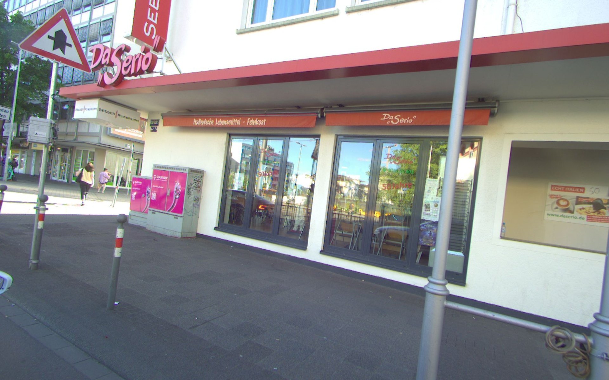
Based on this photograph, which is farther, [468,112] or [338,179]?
[338,179]

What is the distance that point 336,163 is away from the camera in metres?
6.44

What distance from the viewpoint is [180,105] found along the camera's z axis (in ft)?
26.7

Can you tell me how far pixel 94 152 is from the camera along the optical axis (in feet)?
80.7

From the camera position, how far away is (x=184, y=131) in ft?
28.5

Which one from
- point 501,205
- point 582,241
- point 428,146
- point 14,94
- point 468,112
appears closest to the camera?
point 468,112

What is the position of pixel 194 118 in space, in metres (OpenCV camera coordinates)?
(-2.83, -1.96, 7.94)

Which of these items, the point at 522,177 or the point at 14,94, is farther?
the point at 14,94

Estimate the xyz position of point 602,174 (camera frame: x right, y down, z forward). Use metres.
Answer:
(5.61, -0.44, 5.92)

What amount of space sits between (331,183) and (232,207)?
3.89 m

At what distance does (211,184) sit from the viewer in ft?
26.5

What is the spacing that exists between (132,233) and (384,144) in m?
6.36

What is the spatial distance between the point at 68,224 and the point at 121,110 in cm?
333

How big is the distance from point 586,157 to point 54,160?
3558 centimetres

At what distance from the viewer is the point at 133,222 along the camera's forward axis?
9050 mm

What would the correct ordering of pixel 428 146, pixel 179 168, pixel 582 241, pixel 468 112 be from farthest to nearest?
1. pixel 179 168
2. pixel 582 241
3. pixel 428 146
4. pixel 468 112

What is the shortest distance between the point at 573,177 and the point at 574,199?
0.43 metres

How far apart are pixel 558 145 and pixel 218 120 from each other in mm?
6660

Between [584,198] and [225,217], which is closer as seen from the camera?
[584,198]

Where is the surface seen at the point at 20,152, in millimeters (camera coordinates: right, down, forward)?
(-28661, -4499, 31464)

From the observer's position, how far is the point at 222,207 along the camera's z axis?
7.95m

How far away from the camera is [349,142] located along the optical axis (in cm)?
644

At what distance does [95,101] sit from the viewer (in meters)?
8.52
